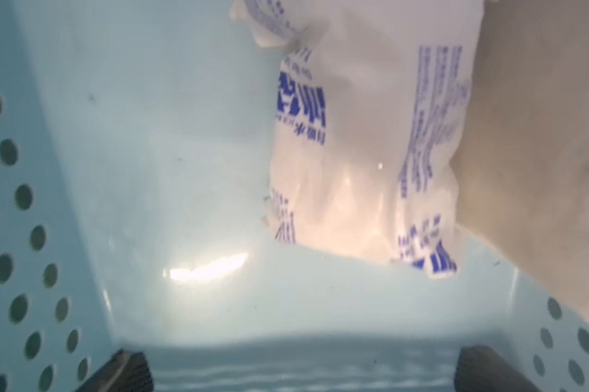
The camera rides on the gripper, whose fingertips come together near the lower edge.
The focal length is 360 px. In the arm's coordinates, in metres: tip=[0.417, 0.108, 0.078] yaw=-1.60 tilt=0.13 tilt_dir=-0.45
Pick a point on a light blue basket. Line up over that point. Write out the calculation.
Light blue basket: at (25, 197)
Spot straight below the gripper: (291, 239)
Offset right in the image ≈ -0.094 m
Offset up in the image ≈ 0.029 m
Image right, in the arm's axes = (cos(yaw), sin(yaw)) = (cos(-1.60), sin(-1.60)) = (-0.029, -1.000)
Image up, in the arm's axes = (-sin(yaw), cos(yaw)) = (1.000, -0.029)
Move = offset right · image right + offset up · image up = -0.094 · (-0.029, -1.000) + 0.029 · (1.000, -0.029) = (0.032, 0.093) m
Target = tip + move = (0.417, 0.108) + (0.032, 0.093) = (0.449, 0.201) m
Distance to move = √(0.032² + 0.093²) = 0.098 m
Already lined up (within 0.02 m)? 0.098 ≥ 0.02, so no
